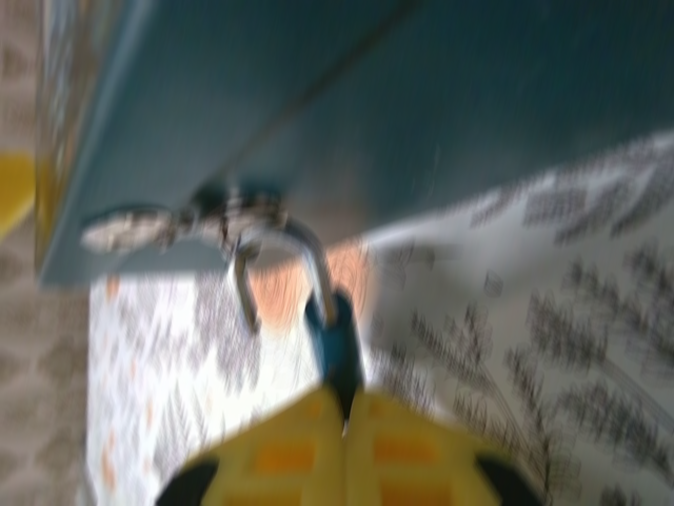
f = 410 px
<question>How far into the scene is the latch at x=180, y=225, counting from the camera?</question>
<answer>That's 8.3 cm.</answer>
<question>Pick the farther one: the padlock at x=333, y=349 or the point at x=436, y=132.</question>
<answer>It would be the padlock at x=333, y=349.</answer>
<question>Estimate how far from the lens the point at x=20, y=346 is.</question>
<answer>Around 58.4 cm.</answer>
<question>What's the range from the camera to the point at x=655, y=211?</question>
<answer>The camera is 6.5 cm from the point at x=655, y=211.</answer>
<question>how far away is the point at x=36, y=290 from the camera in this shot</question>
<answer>Roughly 59.2 cm from the viewpoint.</answer>
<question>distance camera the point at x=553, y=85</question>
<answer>About 5.2 cm.</answer>
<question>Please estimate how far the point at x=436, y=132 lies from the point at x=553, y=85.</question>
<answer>My estimate is 1.6 cm.</answer>
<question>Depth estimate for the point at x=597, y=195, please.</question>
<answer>Around 7.1 cm.</answer>
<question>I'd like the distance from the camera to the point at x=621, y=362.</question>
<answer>6.8 cm.</answer>
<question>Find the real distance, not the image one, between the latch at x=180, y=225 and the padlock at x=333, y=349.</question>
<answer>Somewhere around 4.2 cm.</answer>
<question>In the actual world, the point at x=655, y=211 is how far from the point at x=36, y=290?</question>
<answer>My estimate is 72.4 cm.</answer>
